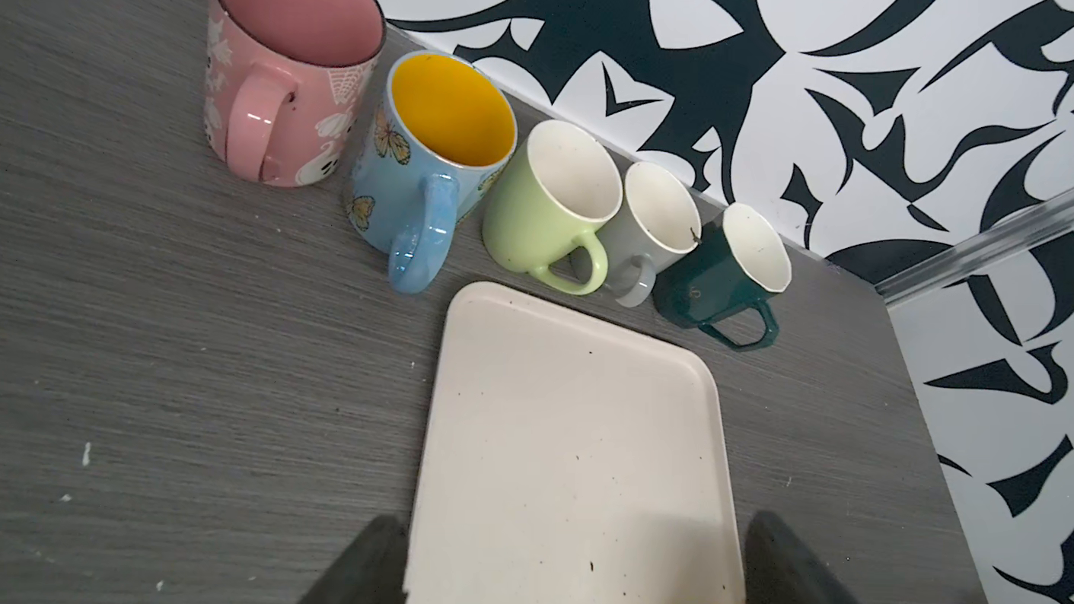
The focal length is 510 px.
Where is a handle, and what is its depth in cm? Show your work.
Location: (422, 243)
Opposite edges: (398, 291), (454, 178)
Size in the image = √((454 - 398)² + (291 - 178)²) = 126 px
True size ≈ 7.5 cm
Distance from the camera = focal length · true size / size in the image = 510 · 7.5 / 126 = 30.4 cm
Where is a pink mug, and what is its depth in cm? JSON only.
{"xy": [295, 18], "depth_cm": 32.0}
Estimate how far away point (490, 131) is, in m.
0.347
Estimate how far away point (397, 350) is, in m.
0.346
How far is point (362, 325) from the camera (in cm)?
34.1
